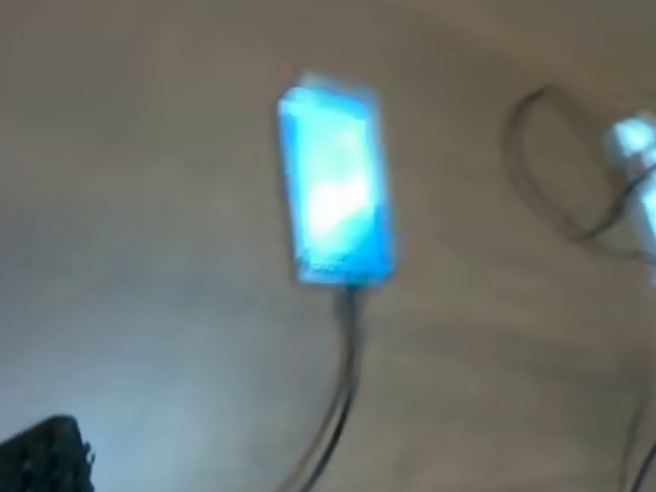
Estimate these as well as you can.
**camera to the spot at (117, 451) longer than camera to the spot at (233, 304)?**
no

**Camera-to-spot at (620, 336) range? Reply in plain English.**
Close to 55.1 cm.

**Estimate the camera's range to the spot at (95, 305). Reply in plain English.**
It's roughly 33.3 cm from the lens.

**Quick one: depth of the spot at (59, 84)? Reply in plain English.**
Roughly 37.8 cm from the viewpoint.

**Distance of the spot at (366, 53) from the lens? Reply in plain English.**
The depth is 53.8 cm.

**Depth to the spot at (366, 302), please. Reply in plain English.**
42.2 cm from the camera.

